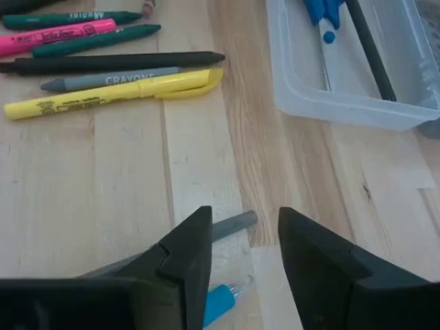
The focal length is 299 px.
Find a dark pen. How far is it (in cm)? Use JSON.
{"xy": [370, 50], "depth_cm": 25.9}
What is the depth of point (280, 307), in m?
0.173
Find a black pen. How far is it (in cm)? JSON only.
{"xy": [112, 62], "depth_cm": 19.8}
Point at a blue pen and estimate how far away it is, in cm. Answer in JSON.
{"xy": [221, 300], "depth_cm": 15.7}
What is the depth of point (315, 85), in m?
0.245
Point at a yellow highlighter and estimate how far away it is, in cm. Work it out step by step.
Pixel: (112, 94)
Edge pixels: (4, 107), (220, 80)
Span in the image = √((220 - 4)² + (107 - 80)²) = 218 px
Real span ≈ 13.4 cm
Depth = focal length × real span / span in the image = 299 × 13.4 / 218 = 18.4 cm
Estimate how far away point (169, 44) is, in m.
0.222
